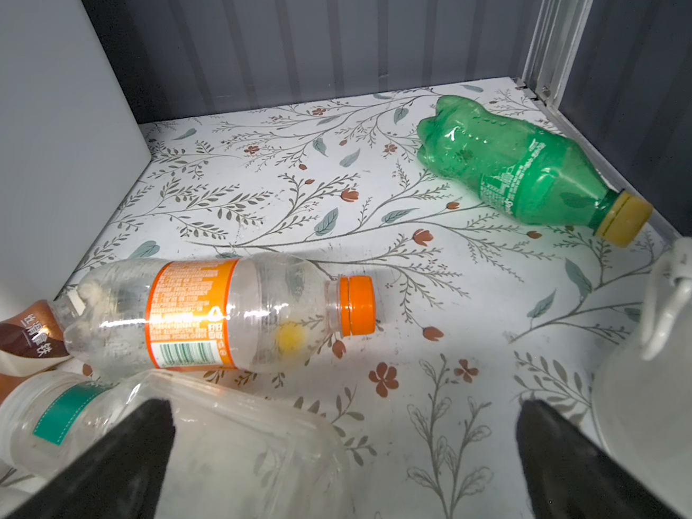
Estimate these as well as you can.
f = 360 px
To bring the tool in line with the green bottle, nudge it right.
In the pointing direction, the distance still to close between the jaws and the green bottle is 6.4 inches.
